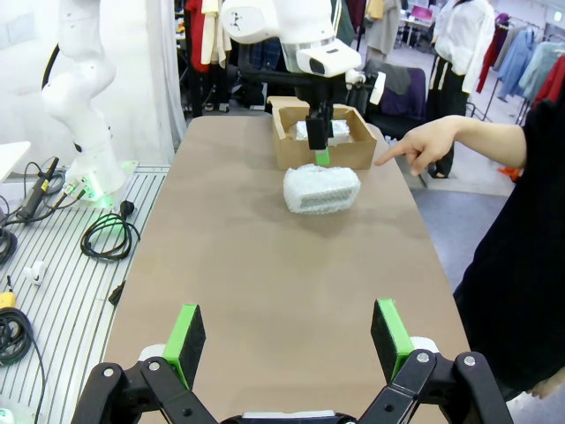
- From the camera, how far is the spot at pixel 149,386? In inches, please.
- about 3.3 in
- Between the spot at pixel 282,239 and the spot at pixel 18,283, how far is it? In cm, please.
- about 69.4 cm
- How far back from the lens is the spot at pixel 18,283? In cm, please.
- about 61.4 cm
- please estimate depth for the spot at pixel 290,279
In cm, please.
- about 54.8 cm
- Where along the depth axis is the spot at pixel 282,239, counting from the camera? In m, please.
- about 0.615 m
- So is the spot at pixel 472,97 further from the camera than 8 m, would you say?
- no
